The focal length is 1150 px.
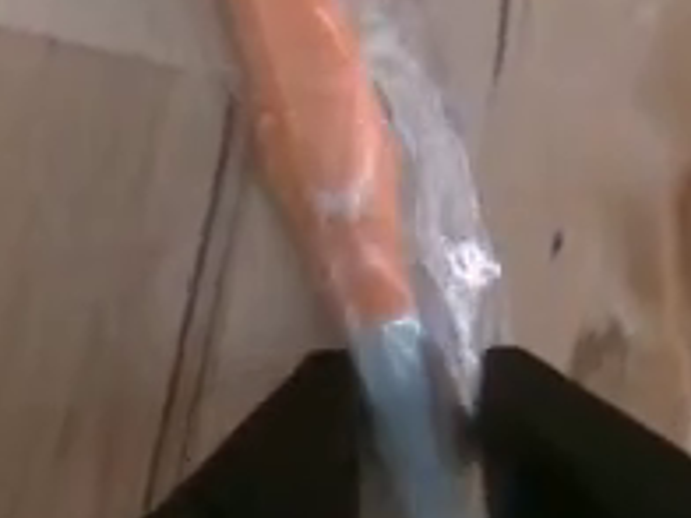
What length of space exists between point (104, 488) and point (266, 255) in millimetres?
24

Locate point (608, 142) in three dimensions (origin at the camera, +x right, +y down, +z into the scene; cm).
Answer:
(2.4, -1.1, 10.4)

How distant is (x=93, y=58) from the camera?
0.324 ft

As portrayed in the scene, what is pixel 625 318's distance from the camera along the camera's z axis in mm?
103

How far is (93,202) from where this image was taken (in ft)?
0.32

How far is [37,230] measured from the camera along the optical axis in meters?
0.10

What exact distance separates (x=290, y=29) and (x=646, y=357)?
0.04m

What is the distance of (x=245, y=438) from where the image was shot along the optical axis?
8.4 cm

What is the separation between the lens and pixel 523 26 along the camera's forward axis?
4.11 inches

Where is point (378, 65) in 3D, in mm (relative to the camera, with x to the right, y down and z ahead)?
(3, -17, 100)

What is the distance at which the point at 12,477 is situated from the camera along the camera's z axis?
0.308 feet

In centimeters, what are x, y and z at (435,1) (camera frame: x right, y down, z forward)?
(0.8, -2.4, 10.3)

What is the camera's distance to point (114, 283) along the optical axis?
9.7 centimetres

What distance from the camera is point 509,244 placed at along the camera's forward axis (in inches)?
4.00

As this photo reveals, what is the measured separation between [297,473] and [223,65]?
3.9 centimetres
